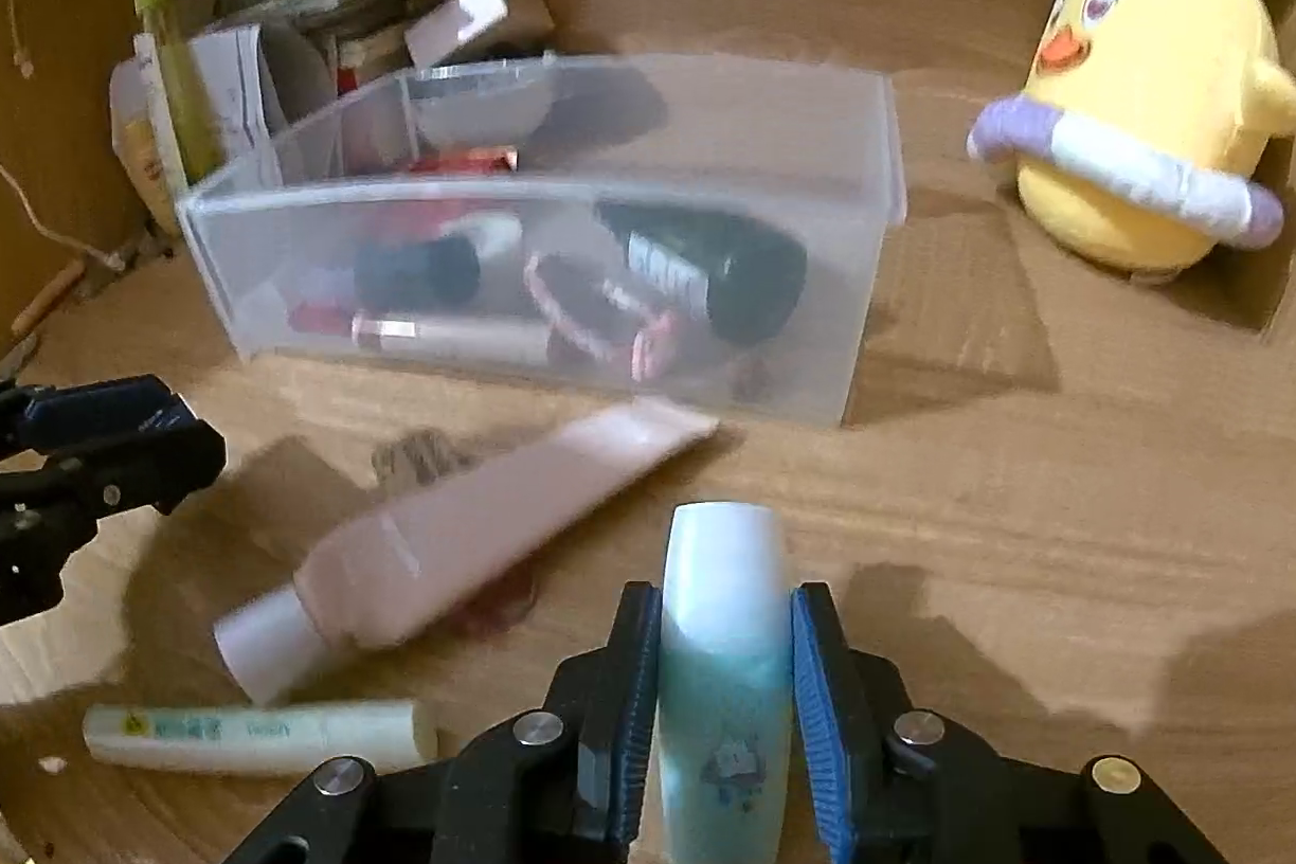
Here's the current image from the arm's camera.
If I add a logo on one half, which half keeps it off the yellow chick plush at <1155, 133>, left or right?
left
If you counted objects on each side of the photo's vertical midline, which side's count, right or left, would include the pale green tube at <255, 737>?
left
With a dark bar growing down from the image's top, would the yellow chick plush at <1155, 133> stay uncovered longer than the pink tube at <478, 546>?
no
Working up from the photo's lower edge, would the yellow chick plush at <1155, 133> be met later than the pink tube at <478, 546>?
yes
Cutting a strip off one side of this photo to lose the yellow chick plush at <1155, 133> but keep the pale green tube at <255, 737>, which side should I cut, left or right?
right
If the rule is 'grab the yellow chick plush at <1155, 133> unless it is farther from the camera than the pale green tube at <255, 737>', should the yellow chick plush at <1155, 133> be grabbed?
no
